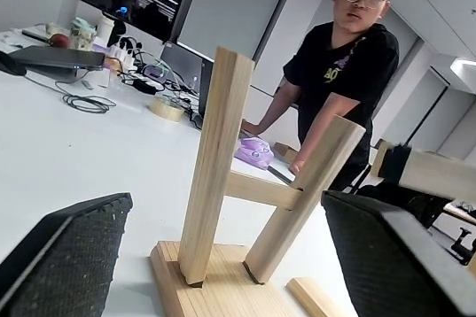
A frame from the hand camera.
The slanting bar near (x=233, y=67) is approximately 31 mm in width.
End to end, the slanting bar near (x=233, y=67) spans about 208 mm.
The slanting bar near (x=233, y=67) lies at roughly 198 mm from the camera.
